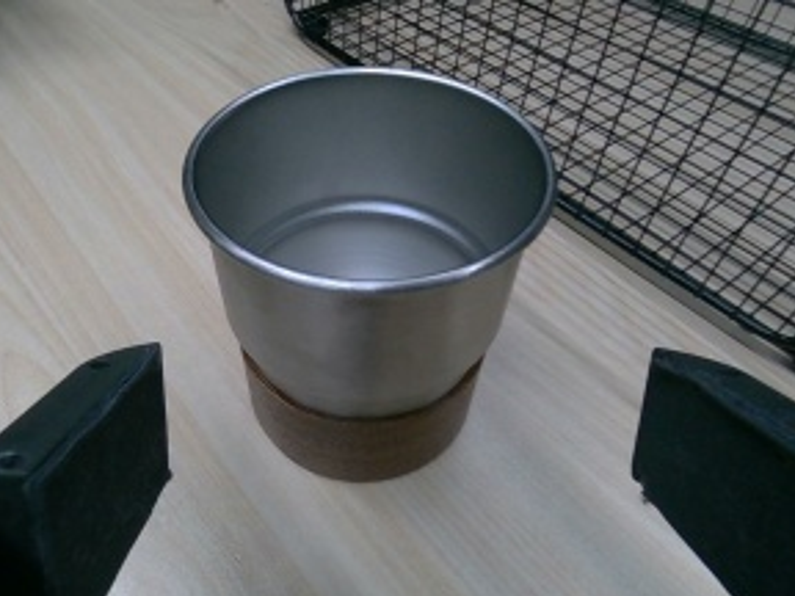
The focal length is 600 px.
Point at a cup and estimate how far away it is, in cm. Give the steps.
Position in the image: (368, 175)
Endpoints: (334, 69), (452, 437)
Size in the image = √((452 - 334)² + (437 - 69)²) = 386 px
True size ≈ 10.4 cm
Depth = focal length · true size / size in the image = 600 · 10.4 / 386 = 16.2 cm
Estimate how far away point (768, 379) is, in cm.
19.6
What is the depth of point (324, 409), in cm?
14.8
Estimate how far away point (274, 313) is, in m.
0.12
